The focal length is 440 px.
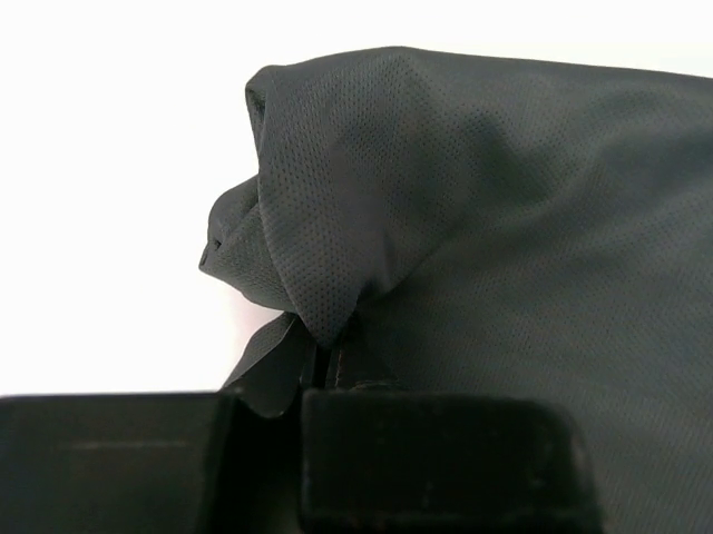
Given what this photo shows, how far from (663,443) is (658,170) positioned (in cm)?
8.3

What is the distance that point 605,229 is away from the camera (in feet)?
0.42

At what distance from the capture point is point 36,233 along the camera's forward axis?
211mm

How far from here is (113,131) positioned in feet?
0.61

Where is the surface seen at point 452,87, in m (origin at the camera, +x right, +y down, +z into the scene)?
(0.028, -0.050, 0.117)

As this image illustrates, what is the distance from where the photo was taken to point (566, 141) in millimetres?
120

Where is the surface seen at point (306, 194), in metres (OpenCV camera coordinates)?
(-0.010, -0.018, 0.102)

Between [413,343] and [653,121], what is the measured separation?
0.307 ft

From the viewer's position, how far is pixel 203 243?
0.18m

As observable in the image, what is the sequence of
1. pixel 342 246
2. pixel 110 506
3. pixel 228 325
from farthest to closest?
pixel 228 325
pixel 342 246
pixel 110 506

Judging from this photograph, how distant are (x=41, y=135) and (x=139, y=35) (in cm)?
7.0

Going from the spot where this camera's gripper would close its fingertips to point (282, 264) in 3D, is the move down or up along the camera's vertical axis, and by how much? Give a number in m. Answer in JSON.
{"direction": "up", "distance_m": 0.018}

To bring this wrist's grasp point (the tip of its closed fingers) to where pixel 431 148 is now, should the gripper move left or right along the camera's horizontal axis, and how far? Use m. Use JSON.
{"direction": "right", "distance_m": 0.028}

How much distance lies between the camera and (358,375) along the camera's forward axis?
0.289ft

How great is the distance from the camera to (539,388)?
0.14 metres

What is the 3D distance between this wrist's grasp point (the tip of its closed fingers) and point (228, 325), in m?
0.06

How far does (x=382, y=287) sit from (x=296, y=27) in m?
0.10

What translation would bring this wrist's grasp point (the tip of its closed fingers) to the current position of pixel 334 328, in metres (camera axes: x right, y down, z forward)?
(0.002, -0.002, -0.040)

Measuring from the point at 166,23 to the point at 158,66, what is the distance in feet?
0.05

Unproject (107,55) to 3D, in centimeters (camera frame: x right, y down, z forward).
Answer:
(-9.9, -8.9, 17.9)

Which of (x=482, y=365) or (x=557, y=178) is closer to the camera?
(x=557, y=178)

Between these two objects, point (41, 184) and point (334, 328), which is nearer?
point (334, 328)

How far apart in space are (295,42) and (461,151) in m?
0.08

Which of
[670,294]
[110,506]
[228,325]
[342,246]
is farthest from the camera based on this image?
[228,325]

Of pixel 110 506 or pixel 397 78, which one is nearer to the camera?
pixel 110 506

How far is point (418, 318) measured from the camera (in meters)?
0.15

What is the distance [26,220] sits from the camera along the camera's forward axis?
0.21 metres
